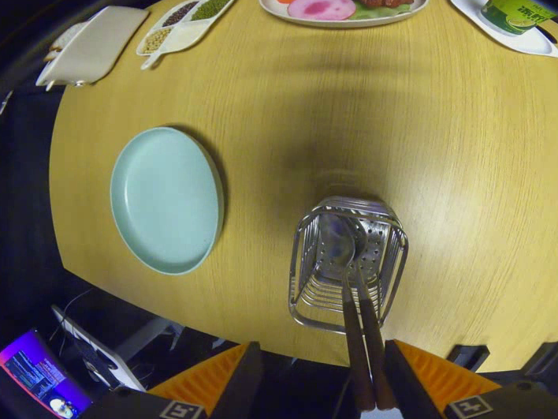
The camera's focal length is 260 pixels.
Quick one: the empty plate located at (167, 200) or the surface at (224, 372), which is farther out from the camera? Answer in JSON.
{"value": "empty plate located at (167, 200)"}
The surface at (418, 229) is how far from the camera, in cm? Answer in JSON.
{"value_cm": 22.6}
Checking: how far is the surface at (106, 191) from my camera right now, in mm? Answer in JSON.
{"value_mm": 375}
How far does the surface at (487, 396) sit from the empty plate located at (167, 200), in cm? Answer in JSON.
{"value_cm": 36.7}
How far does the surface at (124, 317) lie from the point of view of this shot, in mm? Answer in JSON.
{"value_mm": 1148}
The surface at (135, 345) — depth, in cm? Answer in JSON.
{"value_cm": 105.4}
